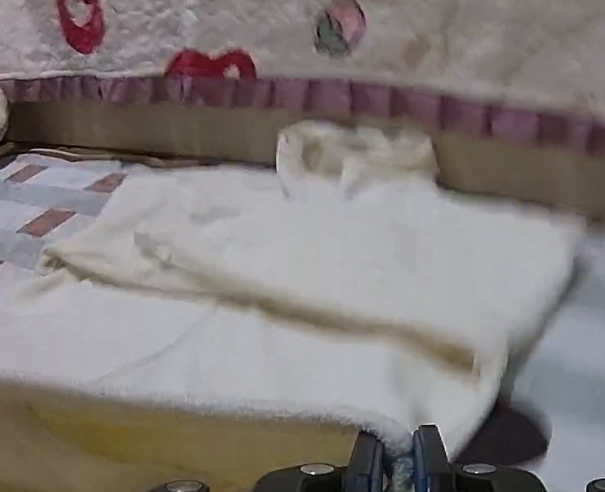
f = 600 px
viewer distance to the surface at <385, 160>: 72.0 cm
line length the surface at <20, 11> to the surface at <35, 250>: 56.8 cm
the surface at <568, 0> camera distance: 54.6 cm
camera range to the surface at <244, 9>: 76.6 cm
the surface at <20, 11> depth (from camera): 102.1 cm
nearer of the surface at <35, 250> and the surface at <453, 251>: the surface at <453, 251>
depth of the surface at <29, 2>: 100.6 cm
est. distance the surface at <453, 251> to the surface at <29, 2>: 92.4 cm
